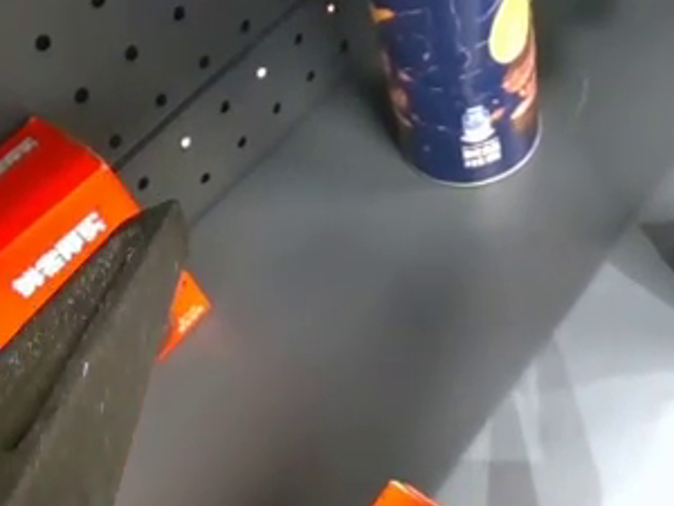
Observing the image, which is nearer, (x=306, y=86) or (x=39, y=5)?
(x=39, y=5)

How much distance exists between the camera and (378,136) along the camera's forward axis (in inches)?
14.43

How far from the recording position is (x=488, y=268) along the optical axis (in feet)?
1.017

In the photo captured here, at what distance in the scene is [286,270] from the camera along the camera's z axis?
337 millimetres

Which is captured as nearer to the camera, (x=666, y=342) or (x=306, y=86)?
(x=666, y=342)

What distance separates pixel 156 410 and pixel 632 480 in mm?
194

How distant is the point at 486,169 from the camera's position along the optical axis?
12.97 inches

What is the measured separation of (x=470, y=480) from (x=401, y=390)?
0.151ft

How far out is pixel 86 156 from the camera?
263mm

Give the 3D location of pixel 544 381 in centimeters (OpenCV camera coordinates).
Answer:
(8.3, 5.0, 27.8)

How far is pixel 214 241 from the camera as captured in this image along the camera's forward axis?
357mm

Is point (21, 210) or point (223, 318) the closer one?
point (21, 210)

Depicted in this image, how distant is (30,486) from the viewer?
0.252ft

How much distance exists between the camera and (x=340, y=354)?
0.307 meters

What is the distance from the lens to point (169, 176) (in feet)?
1.114

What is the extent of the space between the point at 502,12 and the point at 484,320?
0.121 m

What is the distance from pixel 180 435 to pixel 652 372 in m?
0.192

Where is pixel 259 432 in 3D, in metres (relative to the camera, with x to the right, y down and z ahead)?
(-0.030, 0.073, 0.297)

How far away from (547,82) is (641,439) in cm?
18.4

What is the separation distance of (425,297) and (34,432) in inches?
9.47

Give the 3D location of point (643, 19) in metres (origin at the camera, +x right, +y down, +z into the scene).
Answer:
(0.162, -0.123, 0.369)
